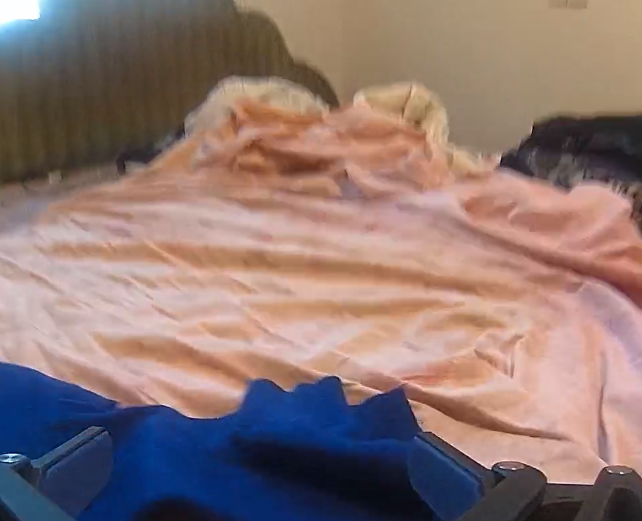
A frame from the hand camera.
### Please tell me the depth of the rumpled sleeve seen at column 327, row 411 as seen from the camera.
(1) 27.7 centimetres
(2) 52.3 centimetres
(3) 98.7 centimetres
(1)

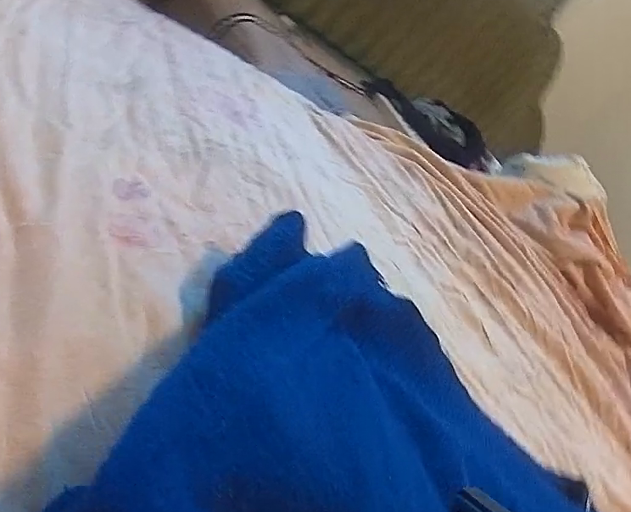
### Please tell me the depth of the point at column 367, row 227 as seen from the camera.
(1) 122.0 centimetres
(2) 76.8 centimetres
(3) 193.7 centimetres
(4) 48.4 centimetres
(4)

